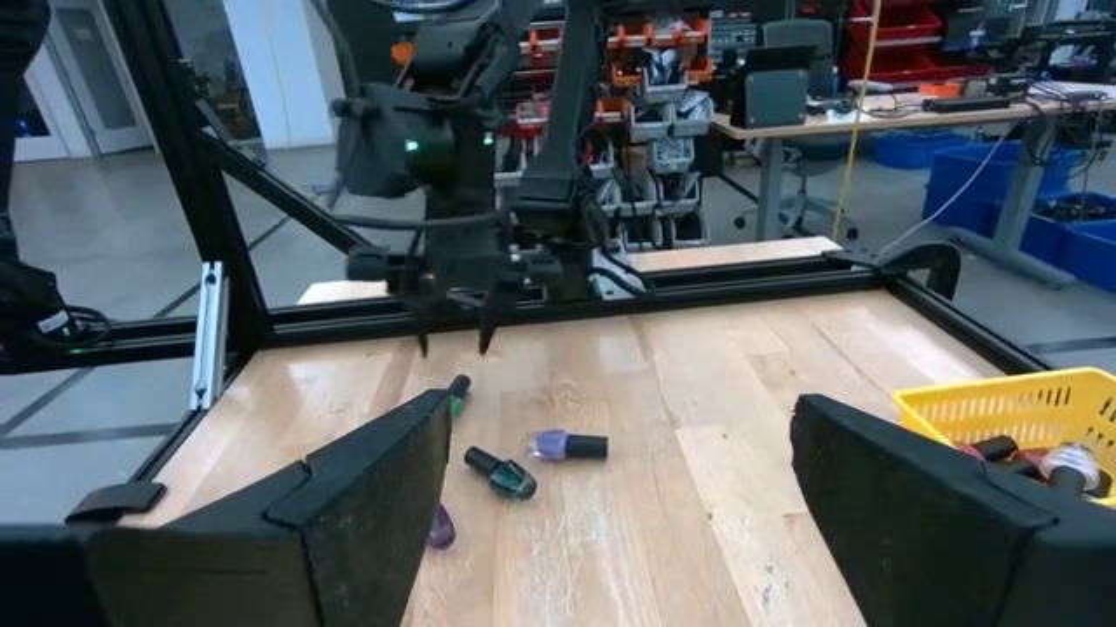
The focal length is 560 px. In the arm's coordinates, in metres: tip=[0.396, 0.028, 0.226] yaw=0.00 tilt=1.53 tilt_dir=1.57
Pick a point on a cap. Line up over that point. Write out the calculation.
Cap: pixel (586, 446)
Where the gripper would land: below the picture
Error right in the picture ~ -0.010 m
Error up in the picture ~ 0.258 m
Picture right, in the arm's axes = (cos(yaw), sin(yaw)) = (cos(0.00), sin(0.00)) = (1.000, 0.000)
Picture up, in the arm's axes = (-sin(yaw), cos(yaw)) = (0.000, 1.000)
Move = error right * picture right + error up * picture up = -0.010 * (1.000, 0.000) + 0.258 * (0.000, 1.000) = (-0.010, 0.258) m
New position = tip + move = (0.396, 0.028) + (-0.010, 0.258) = (0.386, 0.286) m
Distance to move = sqrt((-0.010)**2 + 0.258**2) = 0.258 m
Lined up to begin with (within 0.02 m)? 0.258 >= 0.02, so no
